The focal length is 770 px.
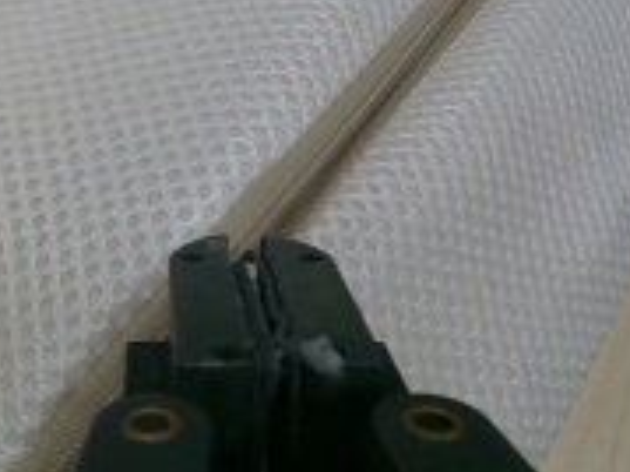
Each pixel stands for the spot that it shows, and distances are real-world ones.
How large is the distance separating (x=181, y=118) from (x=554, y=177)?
0.095 metres

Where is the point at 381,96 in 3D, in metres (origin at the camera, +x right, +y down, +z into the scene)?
(0.016, -0.035, 0.199)

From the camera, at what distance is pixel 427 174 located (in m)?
0.183

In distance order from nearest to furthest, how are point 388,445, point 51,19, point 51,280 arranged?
1. point 388,445
2. point 51,280
3. point 51,19

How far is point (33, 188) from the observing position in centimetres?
14.9

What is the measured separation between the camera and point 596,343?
0.606 feet

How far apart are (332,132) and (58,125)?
6.5 centimetres

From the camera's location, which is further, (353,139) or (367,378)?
(353,139)

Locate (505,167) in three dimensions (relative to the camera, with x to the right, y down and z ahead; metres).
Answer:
(0.045, -0.016, 0.195)

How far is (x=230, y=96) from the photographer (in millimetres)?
176

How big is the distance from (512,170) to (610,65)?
0.057 metres

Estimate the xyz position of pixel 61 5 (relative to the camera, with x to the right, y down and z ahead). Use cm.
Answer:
(-6.0, -5.5, 17.5)

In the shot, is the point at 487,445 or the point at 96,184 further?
the point at 96,184

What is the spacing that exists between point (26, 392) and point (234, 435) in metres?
0.062

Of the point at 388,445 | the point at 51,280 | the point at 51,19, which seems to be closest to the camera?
the point at 388,445

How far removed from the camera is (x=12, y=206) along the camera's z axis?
14.6 centimetres

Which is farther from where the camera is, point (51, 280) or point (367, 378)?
point (51, 280)

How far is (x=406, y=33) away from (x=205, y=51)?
5.9 centimetres

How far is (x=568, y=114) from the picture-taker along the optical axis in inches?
8.39

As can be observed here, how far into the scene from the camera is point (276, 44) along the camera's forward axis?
7.44 inches

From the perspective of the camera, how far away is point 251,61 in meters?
0.184

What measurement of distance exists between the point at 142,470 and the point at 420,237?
12.0cm

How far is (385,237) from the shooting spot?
6.73 inches
